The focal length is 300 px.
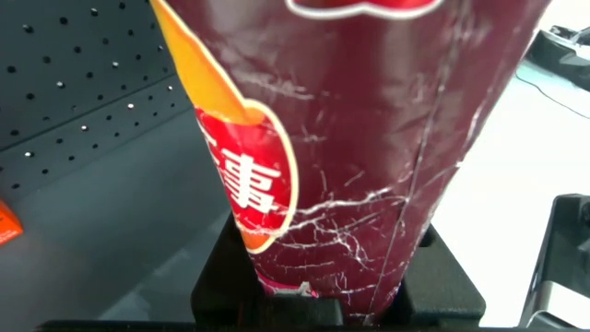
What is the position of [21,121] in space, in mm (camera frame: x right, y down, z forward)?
(-233, -40, 253)

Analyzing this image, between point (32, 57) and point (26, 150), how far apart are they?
0.084m

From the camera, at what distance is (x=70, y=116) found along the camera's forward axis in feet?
0.928

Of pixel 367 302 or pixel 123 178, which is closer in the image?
pixel 367 302

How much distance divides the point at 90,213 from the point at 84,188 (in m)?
0.032

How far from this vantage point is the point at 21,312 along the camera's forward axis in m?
0.230

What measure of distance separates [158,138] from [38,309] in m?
0.198

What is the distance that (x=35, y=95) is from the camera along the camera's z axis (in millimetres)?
251

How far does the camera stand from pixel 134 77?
1.028 ft

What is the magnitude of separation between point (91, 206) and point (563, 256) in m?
0.516

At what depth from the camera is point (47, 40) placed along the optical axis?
9.39 inches

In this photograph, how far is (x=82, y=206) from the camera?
292mm

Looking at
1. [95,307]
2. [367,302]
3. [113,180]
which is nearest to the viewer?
[367,302]

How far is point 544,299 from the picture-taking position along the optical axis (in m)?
0.298

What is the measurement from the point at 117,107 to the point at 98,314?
20.0cm

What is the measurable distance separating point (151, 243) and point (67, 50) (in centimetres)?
18.2

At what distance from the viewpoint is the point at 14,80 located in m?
0.235

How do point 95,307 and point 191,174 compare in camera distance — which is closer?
point 95,307

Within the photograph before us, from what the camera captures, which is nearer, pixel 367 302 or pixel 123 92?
pixel 367 302

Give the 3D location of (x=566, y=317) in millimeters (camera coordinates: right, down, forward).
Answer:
(257, 142, 289)

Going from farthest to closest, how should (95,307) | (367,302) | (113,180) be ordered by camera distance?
1. (113,180)
2. (95,307)
3. (367,302)

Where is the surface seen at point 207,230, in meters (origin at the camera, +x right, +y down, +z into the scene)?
(-0.088, 0.061, 0.300)

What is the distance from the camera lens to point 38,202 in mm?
286
